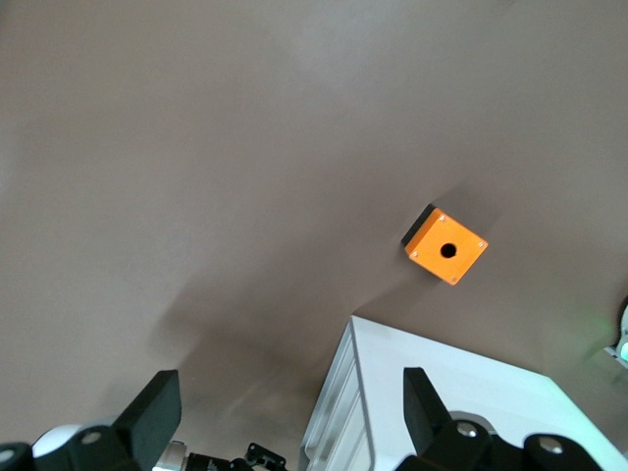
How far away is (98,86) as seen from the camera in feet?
1.654

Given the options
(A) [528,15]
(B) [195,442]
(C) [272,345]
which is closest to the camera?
(A) [528,15]

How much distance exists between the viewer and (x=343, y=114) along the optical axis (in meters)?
0.507

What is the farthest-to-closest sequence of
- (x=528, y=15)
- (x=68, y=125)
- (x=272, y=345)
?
(x=272, y=345), (x=68, y=125), (x=528, y=15)

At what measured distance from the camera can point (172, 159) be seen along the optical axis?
53.2 centimetres

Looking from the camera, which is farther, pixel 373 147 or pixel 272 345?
pixel 272 345

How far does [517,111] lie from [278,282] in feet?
1.348

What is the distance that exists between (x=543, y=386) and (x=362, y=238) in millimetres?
363

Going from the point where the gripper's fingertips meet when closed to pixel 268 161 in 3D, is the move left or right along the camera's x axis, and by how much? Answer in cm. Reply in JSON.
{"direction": "left", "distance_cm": 5.6}

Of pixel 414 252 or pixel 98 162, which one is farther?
pixel 98 162

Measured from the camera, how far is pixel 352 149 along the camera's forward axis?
1.709 feet

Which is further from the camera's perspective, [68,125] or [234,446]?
[234,446]

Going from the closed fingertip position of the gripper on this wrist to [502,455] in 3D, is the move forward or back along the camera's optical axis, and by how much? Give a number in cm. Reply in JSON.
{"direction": "back", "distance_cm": 6.4}

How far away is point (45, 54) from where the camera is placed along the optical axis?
0.493 metres

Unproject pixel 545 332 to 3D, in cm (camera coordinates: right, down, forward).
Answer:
(36.5, 15.2, 60.1)

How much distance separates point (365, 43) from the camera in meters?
0.479

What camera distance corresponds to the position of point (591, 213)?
0.539m

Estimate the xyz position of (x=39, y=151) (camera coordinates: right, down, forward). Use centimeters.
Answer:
(-39.3, -12.1, 53.4)

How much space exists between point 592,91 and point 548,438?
54.7cm

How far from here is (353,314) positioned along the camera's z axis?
599 mm

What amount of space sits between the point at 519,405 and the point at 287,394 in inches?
14.09

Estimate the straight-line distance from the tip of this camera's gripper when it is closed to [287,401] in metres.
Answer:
0.544

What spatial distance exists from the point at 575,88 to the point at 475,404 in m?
0.425

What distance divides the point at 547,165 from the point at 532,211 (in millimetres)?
66

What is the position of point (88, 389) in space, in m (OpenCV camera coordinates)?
(-0.399, 0.267, 0.659)

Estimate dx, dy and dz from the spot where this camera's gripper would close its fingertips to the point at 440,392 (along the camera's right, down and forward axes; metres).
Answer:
(0.165, 0.134, 0.307)

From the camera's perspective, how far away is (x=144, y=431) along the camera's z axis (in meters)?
0.119
